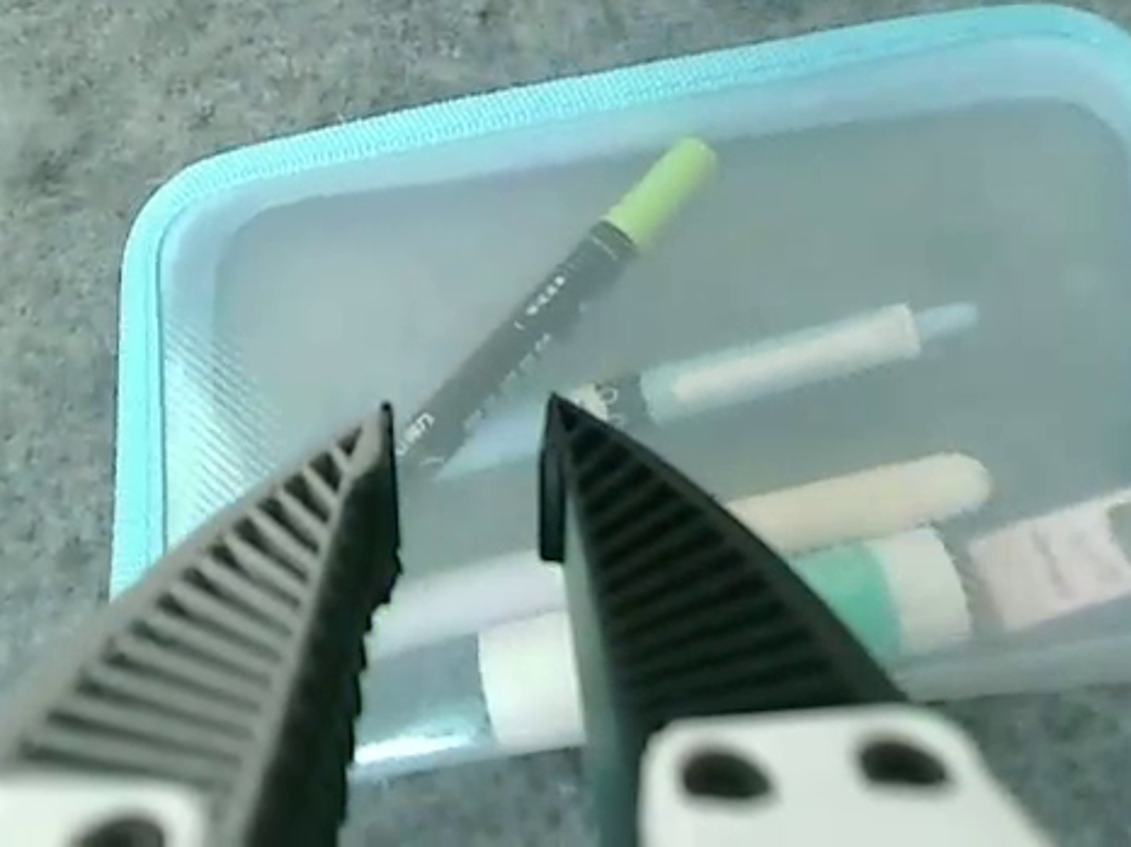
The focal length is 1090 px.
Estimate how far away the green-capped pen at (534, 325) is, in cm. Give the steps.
Actual size ≈ 6.7 cm
Endpoints: (417, 452), (705, 143)
Apparent size = √((705 - 417)² + (452 - 143)²) = 422 px
Distance from the camera = focal length × actual size / apparent size = 1090 × 6.7 / 422 = 17.3 cm
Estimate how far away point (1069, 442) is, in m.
0.159
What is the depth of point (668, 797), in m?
0.063
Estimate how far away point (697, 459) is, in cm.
16.5
